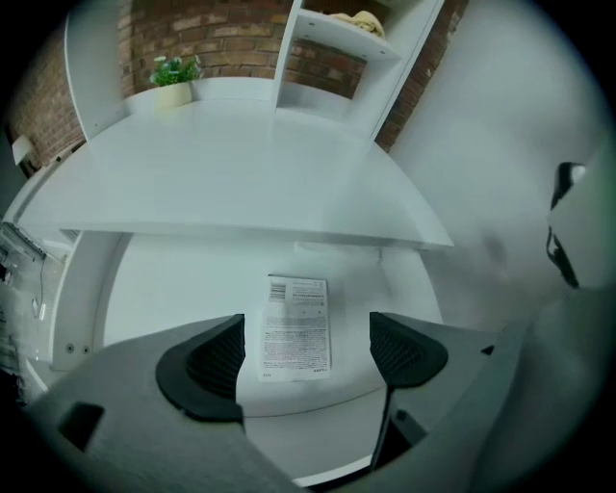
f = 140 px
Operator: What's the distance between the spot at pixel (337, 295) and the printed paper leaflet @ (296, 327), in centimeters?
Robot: 7.9
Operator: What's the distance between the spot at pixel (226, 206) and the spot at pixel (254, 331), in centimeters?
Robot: 15.5
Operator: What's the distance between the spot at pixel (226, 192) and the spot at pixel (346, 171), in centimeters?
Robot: 15.4
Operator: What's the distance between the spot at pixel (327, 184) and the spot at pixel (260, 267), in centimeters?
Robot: 15.2
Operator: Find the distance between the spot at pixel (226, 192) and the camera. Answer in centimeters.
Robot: 11.8
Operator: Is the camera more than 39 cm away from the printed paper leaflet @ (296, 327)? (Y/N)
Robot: N.
